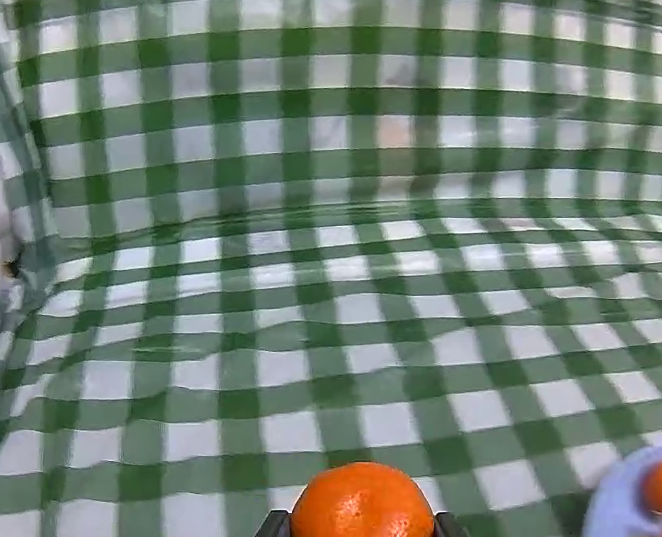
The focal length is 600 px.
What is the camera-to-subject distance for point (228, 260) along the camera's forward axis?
52.8cm

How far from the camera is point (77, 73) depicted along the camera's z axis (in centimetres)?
48.0

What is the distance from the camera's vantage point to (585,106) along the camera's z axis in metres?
0.575

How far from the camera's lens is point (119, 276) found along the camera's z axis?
508 mm

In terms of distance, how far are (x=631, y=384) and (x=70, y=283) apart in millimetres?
473

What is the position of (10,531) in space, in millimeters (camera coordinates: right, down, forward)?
(-185, 139, 278)

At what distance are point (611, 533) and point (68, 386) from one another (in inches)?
13.98

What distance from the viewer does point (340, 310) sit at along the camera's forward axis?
1.517ft

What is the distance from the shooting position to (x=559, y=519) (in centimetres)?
30.1

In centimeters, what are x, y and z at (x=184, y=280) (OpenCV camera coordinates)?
(-12.4, 0.8, 49.8)

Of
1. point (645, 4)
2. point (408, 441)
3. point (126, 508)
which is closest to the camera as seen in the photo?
point (126, 508)

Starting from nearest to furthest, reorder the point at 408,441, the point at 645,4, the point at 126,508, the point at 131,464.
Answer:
the point at 126,508, the point at 131,464, the point at 408,441, the point at 645,4

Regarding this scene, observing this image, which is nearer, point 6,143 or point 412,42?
point 6,143

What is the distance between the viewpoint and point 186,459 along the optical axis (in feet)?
1.093

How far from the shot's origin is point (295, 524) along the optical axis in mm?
137

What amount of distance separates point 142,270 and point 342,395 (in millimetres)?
234

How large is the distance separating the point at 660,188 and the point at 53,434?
659 millimetres

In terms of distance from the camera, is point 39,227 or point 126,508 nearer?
point 126,508

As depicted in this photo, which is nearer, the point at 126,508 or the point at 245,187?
the point at 126,508

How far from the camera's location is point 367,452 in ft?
1.145

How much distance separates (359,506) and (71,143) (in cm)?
47.1

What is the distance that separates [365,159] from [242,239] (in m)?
0.138

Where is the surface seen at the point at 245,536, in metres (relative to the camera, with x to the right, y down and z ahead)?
(-0.047, 0.140, 0.290)
